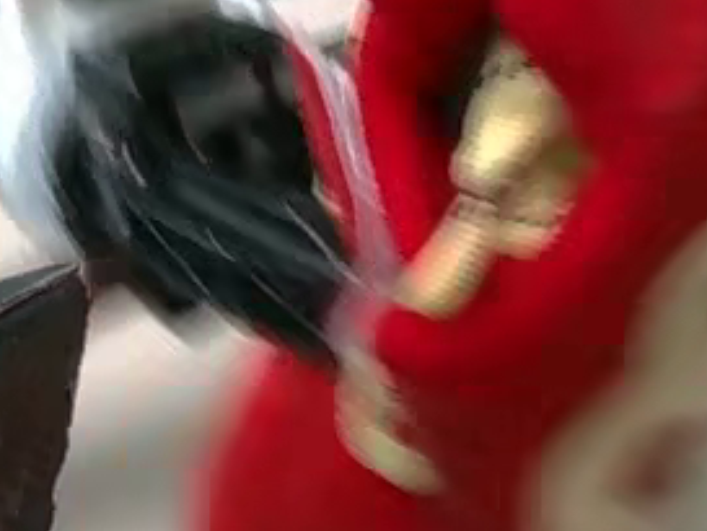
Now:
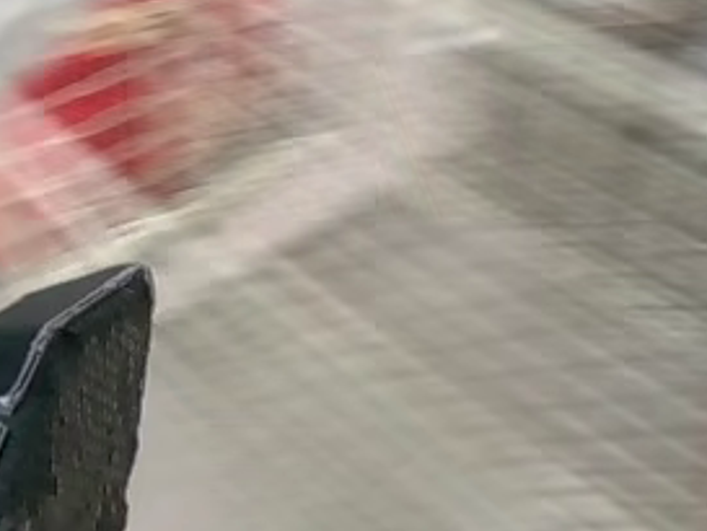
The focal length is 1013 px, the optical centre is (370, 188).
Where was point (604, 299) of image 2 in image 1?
out of view
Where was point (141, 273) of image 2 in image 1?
on the gripper
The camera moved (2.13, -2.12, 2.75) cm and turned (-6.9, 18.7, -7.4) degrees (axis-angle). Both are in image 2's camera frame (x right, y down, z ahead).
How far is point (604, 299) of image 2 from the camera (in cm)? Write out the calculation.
In image 1: out of view, so can't triangulate
Depth ≈ 32.9 cm
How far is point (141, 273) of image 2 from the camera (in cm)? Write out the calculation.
In image 1: it moves with the camera, so can't triangulate
Depth ≈ 10.0 cm
